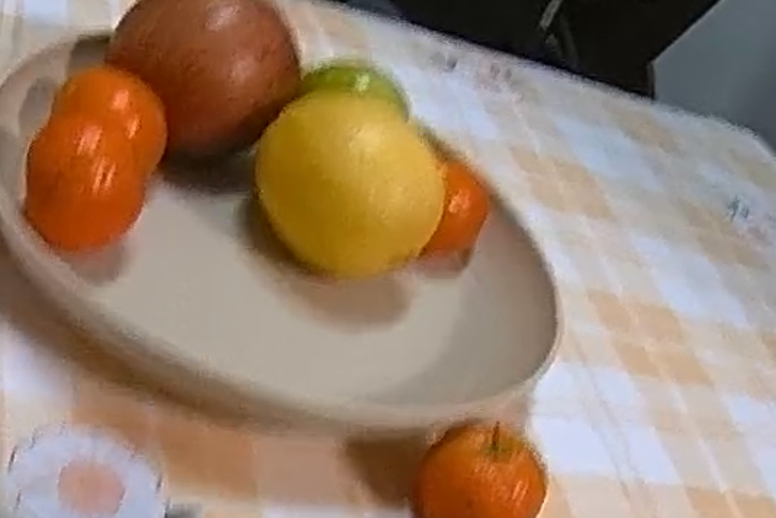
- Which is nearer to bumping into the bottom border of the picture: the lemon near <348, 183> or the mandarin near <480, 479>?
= the mandarin
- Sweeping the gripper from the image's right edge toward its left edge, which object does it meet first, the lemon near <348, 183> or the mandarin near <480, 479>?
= the mandarin
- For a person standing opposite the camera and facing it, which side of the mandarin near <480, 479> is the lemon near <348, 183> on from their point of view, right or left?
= right
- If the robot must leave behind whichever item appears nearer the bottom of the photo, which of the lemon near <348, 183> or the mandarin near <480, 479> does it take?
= the lemon
